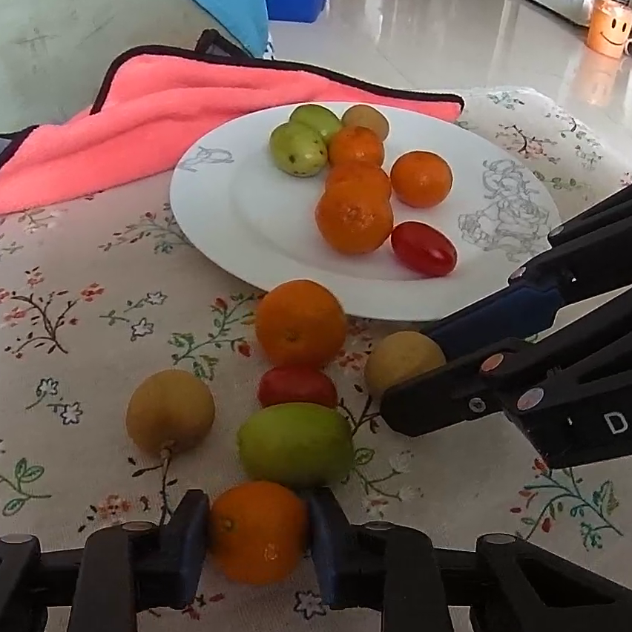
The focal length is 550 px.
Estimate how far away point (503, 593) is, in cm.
7.5
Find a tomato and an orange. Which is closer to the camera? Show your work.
Tomato: at (424, 250), depth ~ 22.7 cm
Orange: at (255, 521), depth ~ 13.5 cm
Comparison: 13.5 < 22.7
Closer: orange
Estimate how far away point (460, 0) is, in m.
2.01
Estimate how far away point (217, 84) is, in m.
0.32
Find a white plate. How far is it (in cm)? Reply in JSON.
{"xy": [251, 216], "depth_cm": 26.4}
